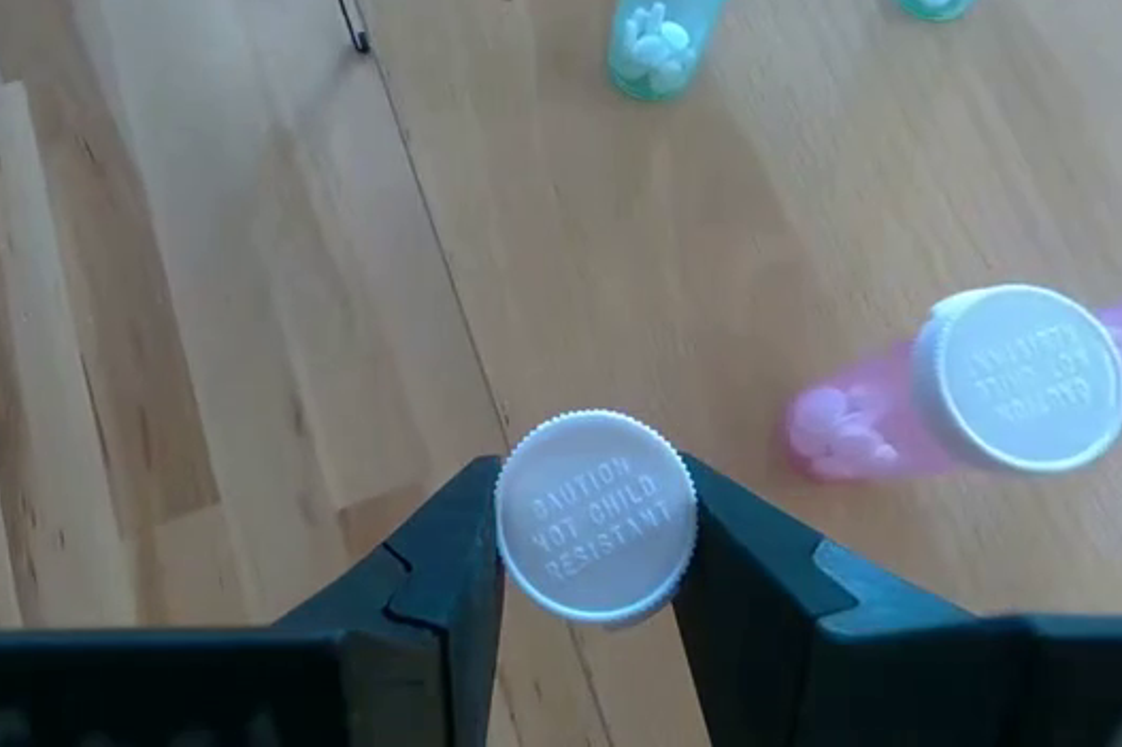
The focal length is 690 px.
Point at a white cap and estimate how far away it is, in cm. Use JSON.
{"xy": [597, 499], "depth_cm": 8.7}
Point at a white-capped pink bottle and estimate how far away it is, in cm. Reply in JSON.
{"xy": [1003, 394], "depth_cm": 9.1}
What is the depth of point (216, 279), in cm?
31.3
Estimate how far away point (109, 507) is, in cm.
29.0
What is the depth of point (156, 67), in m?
0.336
